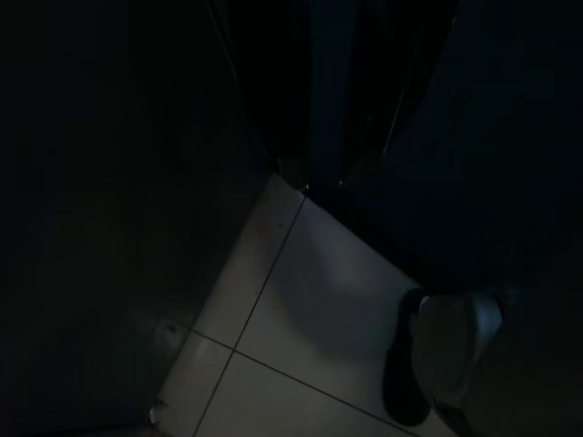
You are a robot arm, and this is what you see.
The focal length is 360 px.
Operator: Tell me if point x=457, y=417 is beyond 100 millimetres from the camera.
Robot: yes
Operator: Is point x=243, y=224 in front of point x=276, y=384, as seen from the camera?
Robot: no
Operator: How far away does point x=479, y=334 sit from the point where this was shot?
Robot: It's about 238 millimetres away.
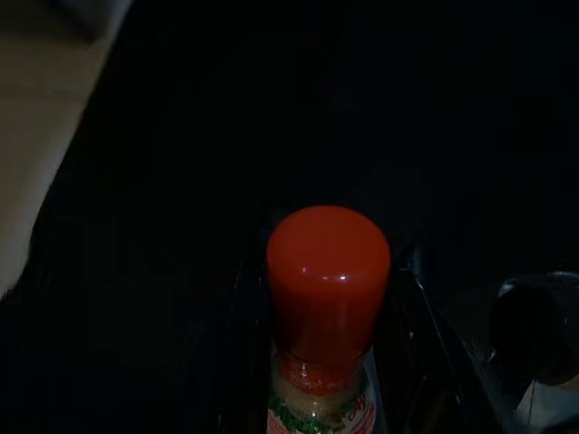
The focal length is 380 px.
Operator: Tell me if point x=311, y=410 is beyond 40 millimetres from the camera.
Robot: yes
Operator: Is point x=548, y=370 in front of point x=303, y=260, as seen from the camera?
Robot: no
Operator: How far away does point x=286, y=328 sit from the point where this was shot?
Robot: It's about 78 millimetres away.
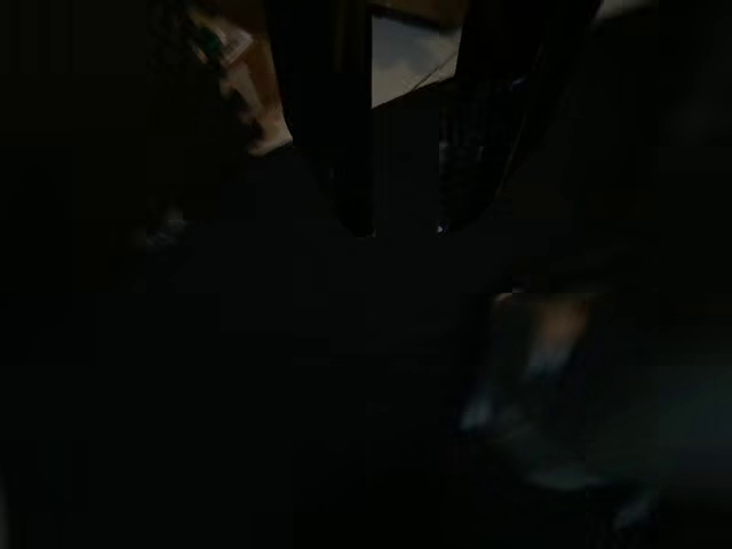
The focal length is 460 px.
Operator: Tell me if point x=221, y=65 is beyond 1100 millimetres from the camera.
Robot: no
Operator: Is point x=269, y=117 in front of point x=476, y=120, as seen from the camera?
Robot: no
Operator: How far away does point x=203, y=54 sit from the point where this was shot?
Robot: It's about 576 millimetres away.
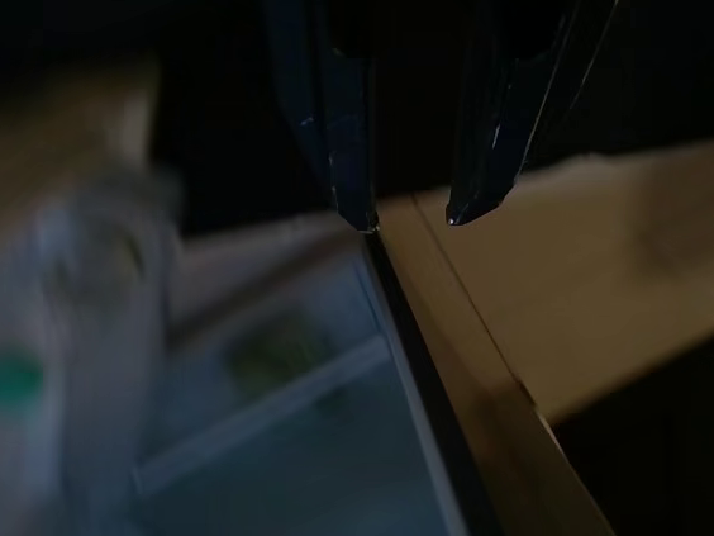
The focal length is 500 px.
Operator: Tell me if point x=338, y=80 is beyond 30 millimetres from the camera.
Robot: yes
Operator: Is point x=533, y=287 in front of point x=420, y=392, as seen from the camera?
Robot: no
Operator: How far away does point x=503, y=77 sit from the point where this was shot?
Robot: It's about 69 millimetres away.
